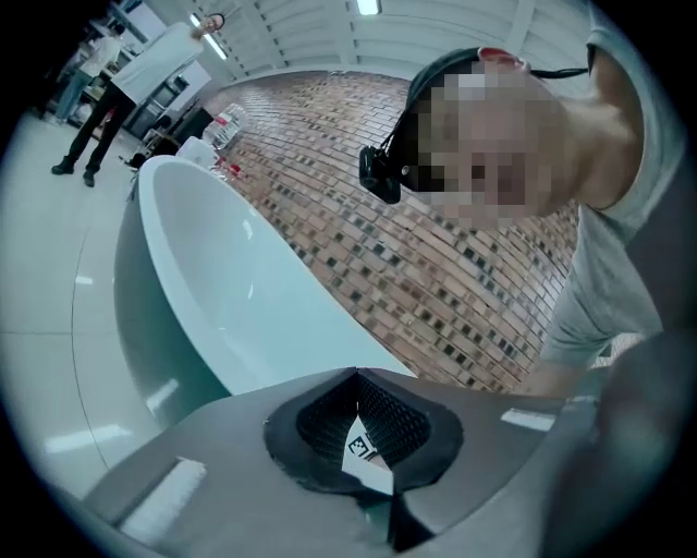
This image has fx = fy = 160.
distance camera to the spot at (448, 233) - 0.672 meters
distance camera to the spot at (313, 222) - 0.796 meters
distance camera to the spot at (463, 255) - 0.648 meters
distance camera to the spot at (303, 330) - 0.639 meters
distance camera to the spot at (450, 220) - 0.679 meters
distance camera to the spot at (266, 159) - 0.934 meters
